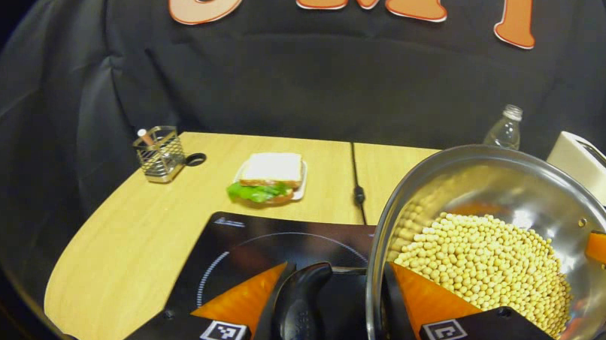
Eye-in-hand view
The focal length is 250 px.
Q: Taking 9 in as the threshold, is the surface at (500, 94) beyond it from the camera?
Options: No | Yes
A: Yes
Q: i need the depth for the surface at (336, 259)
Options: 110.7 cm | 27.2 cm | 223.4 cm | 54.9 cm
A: 27.2 cm
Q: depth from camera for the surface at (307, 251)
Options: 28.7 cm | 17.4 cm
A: 28.7 cm
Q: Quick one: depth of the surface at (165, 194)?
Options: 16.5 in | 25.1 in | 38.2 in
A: 16.5 in
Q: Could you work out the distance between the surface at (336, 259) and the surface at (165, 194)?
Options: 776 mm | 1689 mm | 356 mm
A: 356 mm
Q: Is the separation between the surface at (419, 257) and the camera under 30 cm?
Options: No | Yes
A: Yes
